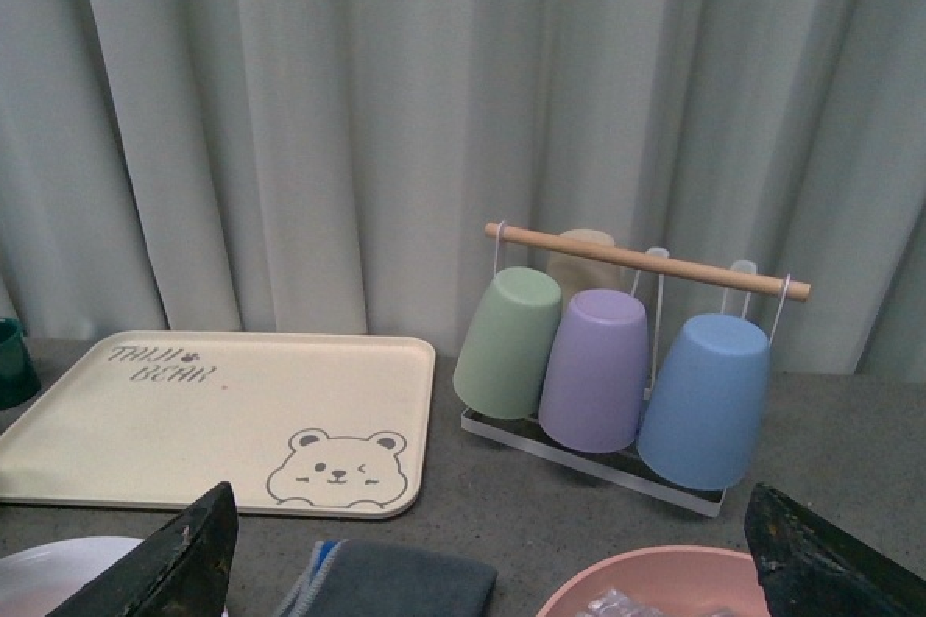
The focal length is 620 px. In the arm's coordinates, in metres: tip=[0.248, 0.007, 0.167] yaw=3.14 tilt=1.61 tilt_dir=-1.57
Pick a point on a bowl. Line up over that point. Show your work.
Bowl: at (688, 581)
Going straight down, the gripper lands: below the picture
Error right in the picture ≈ 0.123 m
Error up in the picture ≈ 0.156 m
Picture right, in the arm's axes = (cos(yaw), sin(yaw)) = (cos(3.14), sin(3.14)) = (-1.000, 0.002)
Picture up, in the arm's axes = (-sin(yaw), cos(yaw)) = (-0.002, -1.000)
Move = error right · picture right + error up · picture up = 0.123 · (-1.000, 0.002) + 0.156 · (-0.002, -1.000) = (-0.123, -0.156) m
Target = tip + move = (0.248, 0.007) + (-0.123, -0.156) = (0.125, -0.149) m
Length of the move = √((-0.123)² + (-0.156)²) = 0.199 m
Lined up to begin with (within 0.02 m)? 0.199 ≥ 0.02, so no
